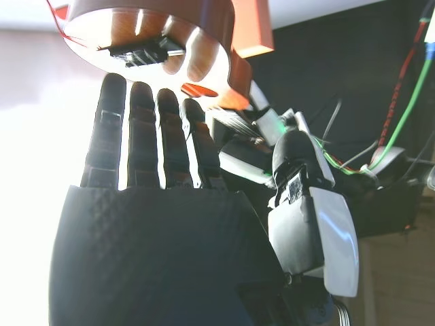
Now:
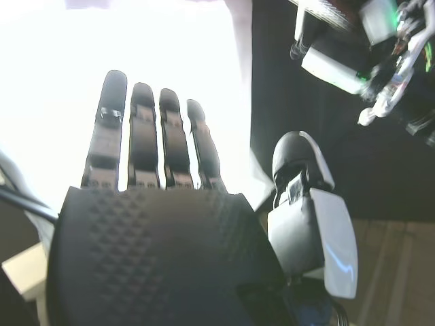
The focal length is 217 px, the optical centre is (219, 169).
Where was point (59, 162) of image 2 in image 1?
out of view
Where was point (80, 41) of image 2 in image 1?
[15, 139]
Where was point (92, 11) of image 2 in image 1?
[26, 107]
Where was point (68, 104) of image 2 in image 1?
[6, 208]
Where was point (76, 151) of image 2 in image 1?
[19, 257]
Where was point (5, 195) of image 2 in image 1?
out of view
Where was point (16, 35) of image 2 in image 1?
out of view
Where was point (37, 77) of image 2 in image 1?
out of view
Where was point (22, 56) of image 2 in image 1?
out of view
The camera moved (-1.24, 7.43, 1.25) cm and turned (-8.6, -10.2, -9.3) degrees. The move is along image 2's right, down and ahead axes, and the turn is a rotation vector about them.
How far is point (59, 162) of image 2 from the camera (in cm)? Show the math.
In image 1: out of view, so can't triangulate
Estimated depth ≈ 38.6 cm
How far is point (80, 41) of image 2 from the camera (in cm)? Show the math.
In image 1: (15, 139)
Lens distortion: too large to triangulate
Estimated depth ≈ 36.7 cm
